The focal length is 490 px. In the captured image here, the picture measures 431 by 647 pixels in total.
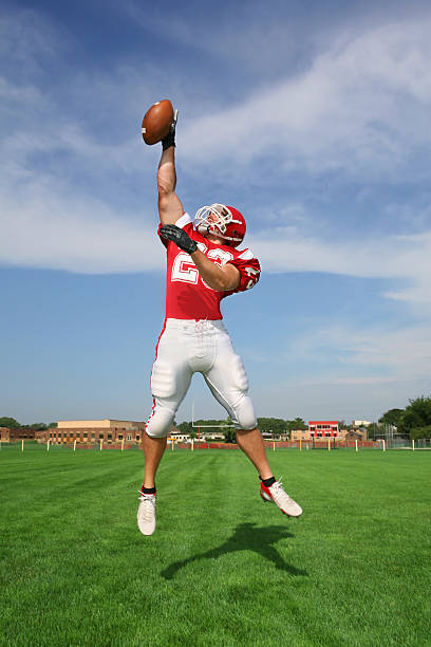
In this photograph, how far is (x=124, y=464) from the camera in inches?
791

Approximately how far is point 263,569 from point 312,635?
1.49 m

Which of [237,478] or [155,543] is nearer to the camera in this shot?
[155,543]

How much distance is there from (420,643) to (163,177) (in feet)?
12.4

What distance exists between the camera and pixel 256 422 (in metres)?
3.91

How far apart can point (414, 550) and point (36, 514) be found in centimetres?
505

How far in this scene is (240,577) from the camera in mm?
3912

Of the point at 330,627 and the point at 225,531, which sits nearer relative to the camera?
the point at 330,627

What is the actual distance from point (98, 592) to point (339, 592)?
5.69 ft

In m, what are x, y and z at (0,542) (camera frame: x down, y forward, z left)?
(2.30, 5.16, 2.25)

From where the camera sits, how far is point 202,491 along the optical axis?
10.6m

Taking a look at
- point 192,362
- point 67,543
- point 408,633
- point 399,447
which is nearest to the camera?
point 408,633

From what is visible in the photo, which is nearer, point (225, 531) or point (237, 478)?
point (225, 531)

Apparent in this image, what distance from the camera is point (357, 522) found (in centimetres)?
678

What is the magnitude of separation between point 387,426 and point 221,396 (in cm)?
7706

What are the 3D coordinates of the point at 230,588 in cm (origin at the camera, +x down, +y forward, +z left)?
(195, 363, -11)

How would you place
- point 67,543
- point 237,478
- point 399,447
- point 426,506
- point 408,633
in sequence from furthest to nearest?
point 399,447 > point 237,478 > point 426,506 > point 67,543 > point 408,633

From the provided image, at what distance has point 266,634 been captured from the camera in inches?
109

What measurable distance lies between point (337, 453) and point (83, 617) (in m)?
42.7

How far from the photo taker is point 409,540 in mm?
5590

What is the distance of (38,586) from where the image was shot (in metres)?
3.64

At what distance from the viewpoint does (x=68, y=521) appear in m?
6.52

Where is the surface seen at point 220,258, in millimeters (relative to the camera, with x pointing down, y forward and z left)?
(-517, 3924, -38)
